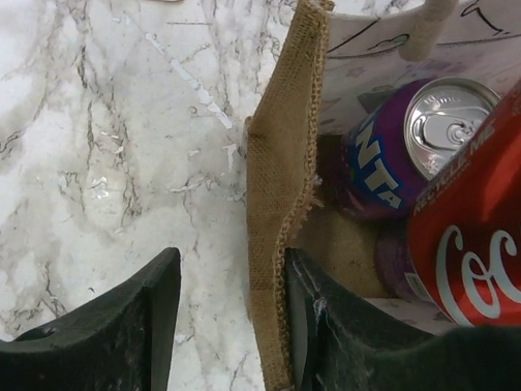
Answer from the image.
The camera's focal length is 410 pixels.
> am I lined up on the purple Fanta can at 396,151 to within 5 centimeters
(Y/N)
N
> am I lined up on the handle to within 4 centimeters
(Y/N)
N
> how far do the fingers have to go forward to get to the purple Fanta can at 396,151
5.3 centimeters
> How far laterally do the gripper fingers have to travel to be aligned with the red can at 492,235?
right 6.9 centimeters
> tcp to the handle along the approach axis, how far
5.5 centimeters
